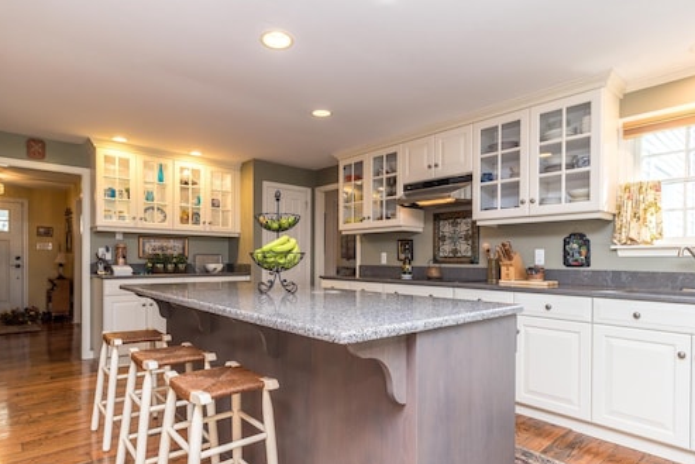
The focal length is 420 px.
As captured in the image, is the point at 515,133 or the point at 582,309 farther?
the point at 515,133

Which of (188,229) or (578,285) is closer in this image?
(578,285)

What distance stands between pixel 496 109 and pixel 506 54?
846 millimetres

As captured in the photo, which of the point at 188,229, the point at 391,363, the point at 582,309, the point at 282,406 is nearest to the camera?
the point at 391,363

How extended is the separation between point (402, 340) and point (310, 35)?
1744 mm

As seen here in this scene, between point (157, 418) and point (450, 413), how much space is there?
2.23 m

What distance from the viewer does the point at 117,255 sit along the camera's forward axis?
4642 millimetres

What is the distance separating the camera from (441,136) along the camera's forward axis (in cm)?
372

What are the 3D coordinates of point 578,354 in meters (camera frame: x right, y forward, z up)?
(1.40, 2.56, -0.74)

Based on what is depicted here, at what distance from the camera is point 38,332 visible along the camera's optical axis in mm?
5821

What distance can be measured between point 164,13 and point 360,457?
213 centimetres

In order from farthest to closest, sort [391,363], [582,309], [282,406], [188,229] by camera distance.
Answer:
[188,229], [582,309], [282,406], [391,363]

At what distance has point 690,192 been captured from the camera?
2745mm

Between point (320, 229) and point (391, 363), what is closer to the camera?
point (391, 363)

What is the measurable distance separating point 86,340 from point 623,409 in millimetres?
4718

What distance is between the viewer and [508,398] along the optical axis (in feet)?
5.25

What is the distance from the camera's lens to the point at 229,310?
1.41 metres

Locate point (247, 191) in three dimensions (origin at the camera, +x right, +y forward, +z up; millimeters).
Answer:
(-1241, 5265, 502)

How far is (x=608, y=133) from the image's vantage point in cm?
280

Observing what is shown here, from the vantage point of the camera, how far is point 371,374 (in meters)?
1.37

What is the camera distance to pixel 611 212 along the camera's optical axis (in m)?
2.85

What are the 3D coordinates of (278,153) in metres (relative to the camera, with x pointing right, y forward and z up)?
(-0.80, 4.90, 0.90)

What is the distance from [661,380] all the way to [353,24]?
246cm
